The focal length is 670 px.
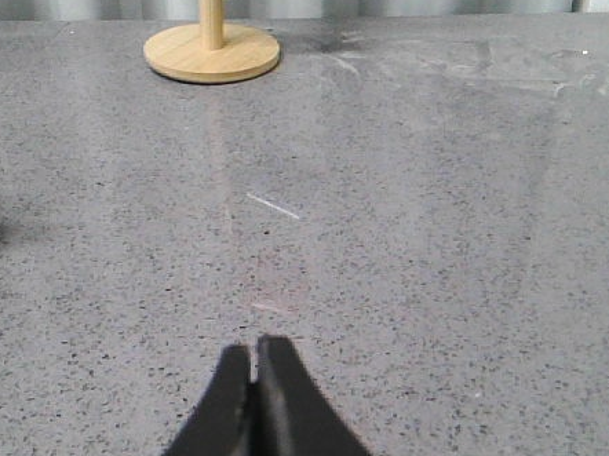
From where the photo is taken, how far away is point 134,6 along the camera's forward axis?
0.73m

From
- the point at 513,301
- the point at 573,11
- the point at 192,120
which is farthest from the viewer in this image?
the point at 573,11

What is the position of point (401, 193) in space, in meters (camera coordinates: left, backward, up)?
(-0.060, -0.423, 0.021)

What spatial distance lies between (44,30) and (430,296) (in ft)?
1.78

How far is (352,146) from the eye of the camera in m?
0.48

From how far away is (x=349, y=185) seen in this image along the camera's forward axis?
0.43m

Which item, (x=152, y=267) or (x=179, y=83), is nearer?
(x=152, y=267)

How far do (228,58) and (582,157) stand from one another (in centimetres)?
29.8

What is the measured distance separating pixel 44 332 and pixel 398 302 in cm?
17.0

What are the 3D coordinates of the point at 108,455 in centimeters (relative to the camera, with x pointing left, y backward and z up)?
(7.5, -25.8, -8.7)

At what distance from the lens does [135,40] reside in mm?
666

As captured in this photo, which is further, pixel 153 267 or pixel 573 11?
pixel 573 11

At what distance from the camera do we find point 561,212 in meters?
0.41

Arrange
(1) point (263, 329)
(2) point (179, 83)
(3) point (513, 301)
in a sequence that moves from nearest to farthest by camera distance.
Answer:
(1) point (263, 329) → (3) point (513, 301) → (2) point (179, 83)

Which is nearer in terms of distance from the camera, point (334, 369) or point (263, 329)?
point (334, 369)

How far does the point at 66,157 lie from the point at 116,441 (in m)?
0.25

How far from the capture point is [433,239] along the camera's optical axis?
1.253ft

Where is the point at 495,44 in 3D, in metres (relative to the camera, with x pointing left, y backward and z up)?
(-0.181, -0.654, 0.174)

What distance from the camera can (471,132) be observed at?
1.622ft

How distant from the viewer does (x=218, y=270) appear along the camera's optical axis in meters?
0.35

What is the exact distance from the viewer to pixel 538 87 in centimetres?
56.6

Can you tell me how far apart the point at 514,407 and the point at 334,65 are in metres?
0.40
